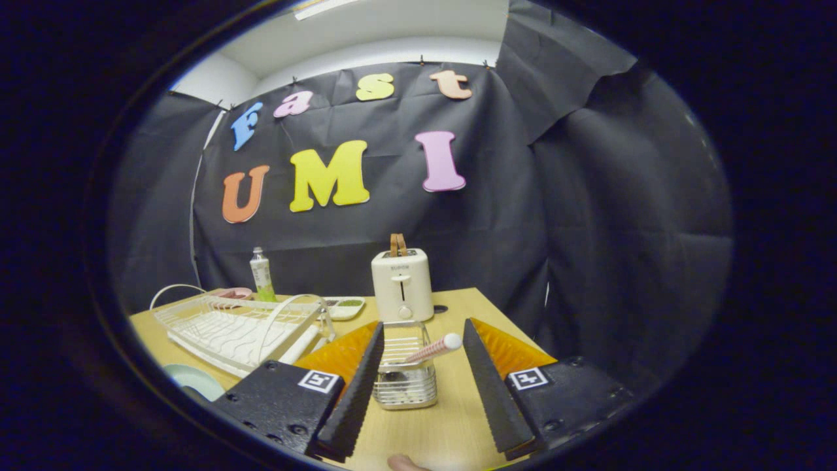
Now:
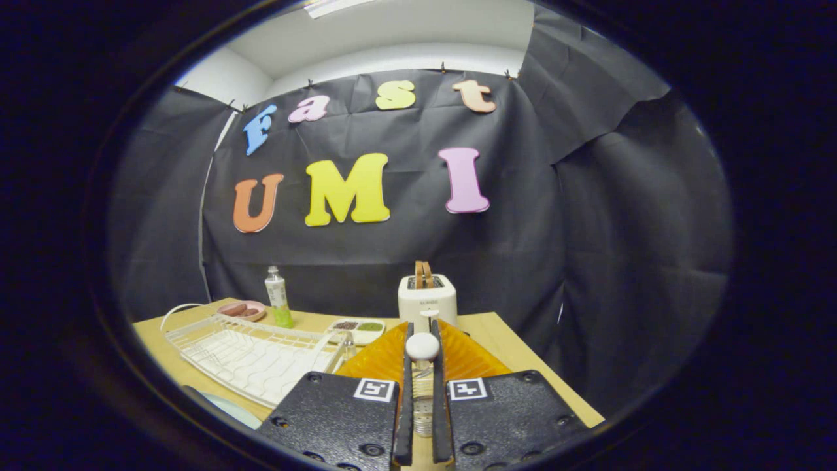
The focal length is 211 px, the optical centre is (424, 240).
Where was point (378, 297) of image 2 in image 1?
[359, 277]
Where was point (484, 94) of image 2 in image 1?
[460, 82]
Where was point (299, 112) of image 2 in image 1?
[283, 108]
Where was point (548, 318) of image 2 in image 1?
[535, 297]
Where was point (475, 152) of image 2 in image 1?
[450, 134]
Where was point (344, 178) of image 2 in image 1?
[325, 165]
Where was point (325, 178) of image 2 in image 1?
[308, 166]
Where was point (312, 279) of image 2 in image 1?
[297, 262]
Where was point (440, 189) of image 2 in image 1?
[417, 170]
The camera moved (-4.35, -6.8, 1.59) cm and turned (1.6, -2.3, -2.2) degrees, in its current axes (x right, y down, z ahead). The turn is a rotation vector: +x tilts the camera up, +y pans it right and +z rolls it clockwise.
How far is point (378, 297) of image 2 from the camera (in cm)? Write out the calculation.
In image 1: (359, 277)
Lens distortion: too large to triangulate
Depth ~ 72.8 cm
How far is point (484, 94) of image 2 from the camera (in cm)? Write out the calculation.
In image 1: (460, 82)
Lens distortion: too large to triangulate
Depth ~ 78.5 cm
